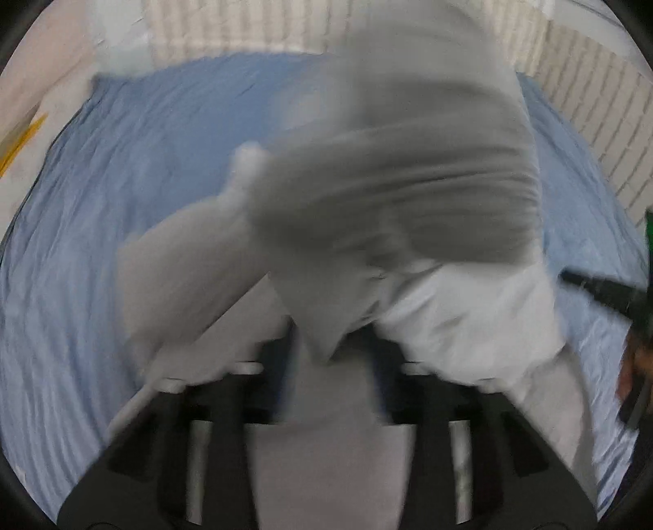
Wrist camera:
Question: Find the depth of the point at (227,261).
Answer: 210 millimeters

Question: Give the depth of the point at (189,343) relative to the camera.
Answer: 184 millimeters

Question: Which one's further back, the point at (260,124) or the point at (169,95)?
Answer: the point at (169,95)

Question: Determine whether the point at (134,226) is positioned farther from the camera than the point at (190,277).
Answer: yes

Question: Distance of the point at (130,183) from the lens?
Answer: 332 millimeters

